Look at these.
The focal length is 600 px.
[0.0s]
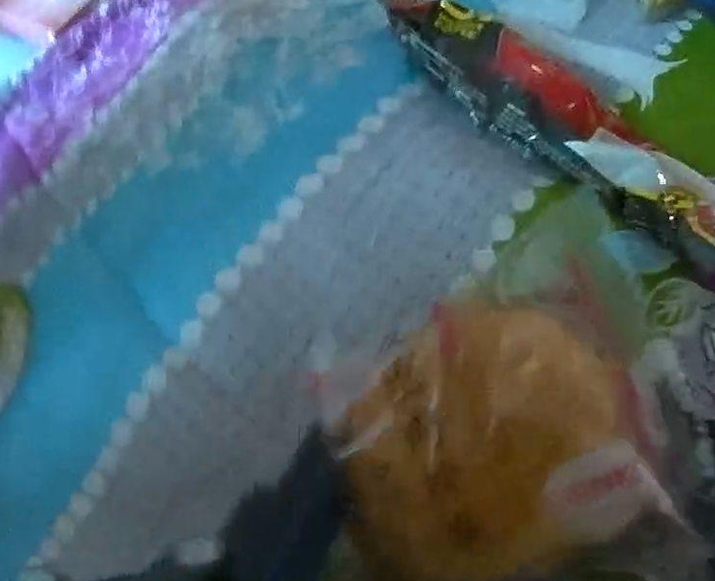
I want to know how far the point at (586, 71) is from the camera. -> In this image, the depth of the point at (586, 71) is roughly 16.2 cm.
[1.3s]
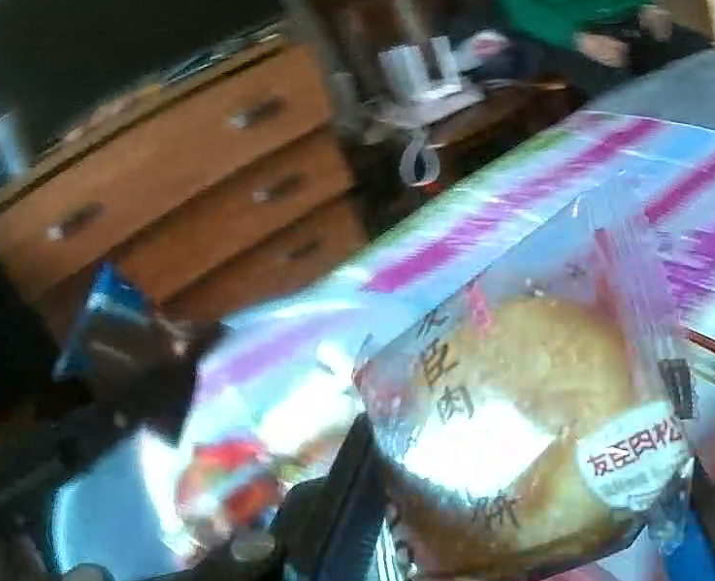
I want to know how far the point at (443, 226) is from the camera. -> In camera coordinates, the point at (443, 226) has a depth of 84.4 cm.
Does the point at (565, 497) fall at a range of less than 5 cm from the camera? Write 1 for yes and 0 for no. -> 0
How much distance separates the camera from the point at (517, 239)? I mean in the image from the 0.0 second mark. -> Along the camera's viewing axis, the point at (517, 239) is 13.8 cm out.
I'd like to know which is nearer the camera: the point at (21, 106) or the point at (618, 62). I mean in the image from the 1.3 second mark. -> Measured from the camera, the closer of the point at (21, 106) and the point at (618, 62) is the point at (21, 106).
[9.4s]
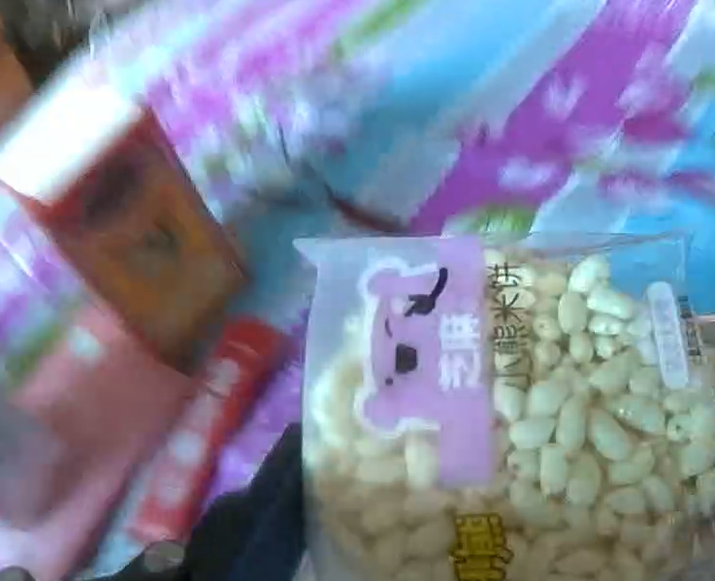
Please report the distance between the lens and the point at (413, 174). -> Relative to the camera, the point at (413, 174) sits at a depth of 35.9 cm.
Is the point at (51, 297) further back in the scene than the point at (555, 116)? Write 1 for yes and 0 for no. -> 1
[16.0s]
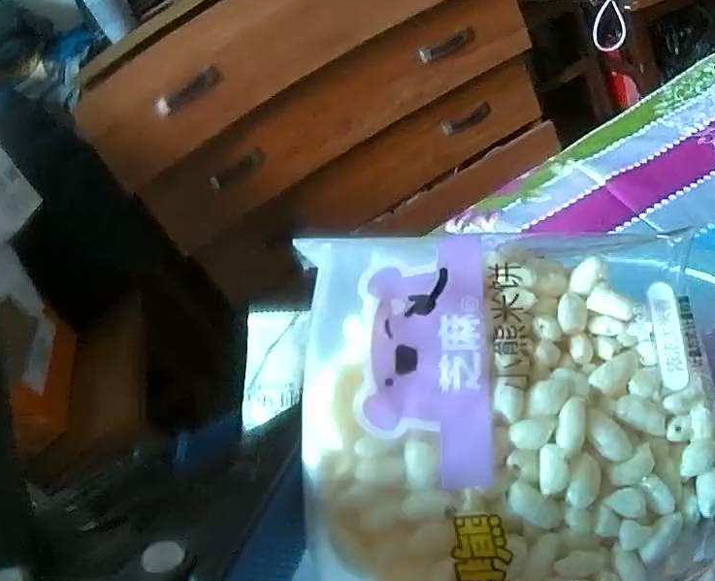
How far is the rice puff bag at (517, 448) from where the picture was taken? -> In this image, the depth of the rice puff bag at (517, 448) is roughly 9.7 cm.
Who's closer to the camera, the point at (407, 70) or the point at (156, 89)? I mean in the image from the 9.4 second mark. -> Out of the point at (407, 70) and the point at (156, 89), closest to the camera is the point at (407, 70).
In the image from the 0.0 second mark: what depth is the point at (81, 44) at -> Looking through the camera, the point at (81, 44) is about 25.0 cm away.
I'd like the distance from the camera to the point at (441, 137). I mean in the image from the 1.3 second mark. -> Measured from the camera, the point at (441, 137) is 155.2 cm away.
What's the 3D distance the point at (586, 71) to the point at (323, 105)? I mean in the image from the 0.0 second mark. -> The Euclidean distance from the point at (586, 71) to the point at (323, 105) measures 8.3 cm.
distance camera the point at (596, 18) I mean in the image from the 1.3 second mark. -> The depth of the point at (596, 18) is 152.4 cm.
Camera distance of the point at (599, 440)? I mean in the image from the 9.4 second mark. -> The distance from the camera to the point at (599, 440) is 9.0 cm.
